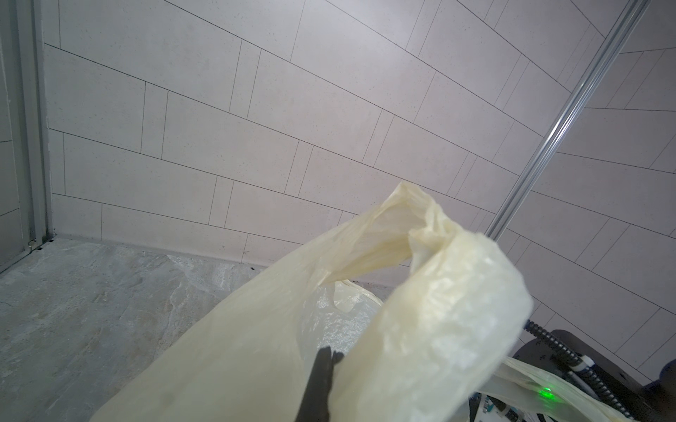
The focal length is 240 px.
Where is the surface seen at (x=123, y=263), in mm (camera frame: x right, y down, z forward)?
(-411, 78, 471)

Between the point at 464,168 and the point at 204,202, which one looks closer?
the point at 204,202

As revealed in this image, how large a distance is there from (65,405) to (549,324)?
1.02m

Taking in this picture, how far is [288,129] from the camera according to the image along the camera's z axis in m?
0.55

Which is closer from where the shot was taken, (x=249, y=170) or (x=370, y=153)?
(x=249, y=170)

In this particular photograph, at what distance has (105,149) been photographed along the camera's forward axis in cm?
46.8

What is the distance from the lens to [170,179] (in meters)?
0.52

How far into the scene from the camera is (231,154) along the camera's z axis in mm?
533

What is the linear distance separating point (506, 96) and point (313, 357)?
80.0 centimetres

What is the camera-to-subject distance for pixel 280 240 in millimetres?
643

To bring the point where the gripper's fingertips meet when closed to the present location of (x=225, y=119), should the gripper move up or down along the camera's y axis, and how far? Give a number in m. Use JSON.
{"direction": "up", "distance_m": 0.256}

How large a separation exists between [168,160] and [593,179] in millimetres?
1074

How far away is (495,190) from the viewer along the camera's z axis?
775mm

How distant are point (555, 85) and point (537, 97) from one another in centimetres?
6.1

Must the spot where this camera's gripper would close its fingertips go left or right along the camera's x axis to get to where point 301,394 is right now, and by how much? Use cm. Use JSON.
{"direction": "left", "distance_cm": 2.7}

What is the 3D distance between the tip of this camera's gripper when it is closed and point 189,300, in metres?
0.45

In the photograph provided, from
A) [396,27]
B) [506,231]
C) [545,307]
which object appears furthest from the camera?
[506,231]

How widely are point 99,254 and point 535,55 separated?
1125mm

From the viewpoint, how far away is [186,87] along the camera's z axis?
46.8cm

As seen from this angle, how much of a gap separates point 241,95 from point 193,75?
0.09m

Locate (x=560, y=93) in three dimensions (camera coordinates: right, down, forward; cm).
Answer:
(68.2, -35.4, 69.6)

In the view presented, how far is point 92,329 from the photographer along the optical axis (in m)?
0.34

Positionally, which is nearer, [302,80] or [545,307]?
[302,80]

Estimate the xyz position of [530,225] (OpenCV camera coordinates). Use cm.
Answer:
(64.9, 1.3, 75.7)

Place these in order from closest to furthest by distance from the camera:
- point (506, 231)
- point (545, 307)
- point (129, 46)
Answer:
point (129, 46), point (545, 307), point (506, 231)

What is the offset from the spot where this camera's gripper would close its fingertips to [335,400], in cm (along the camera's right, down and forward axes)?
(0.3, -0.1, -2.4)

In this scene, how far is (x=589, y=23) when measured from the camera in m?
0.63
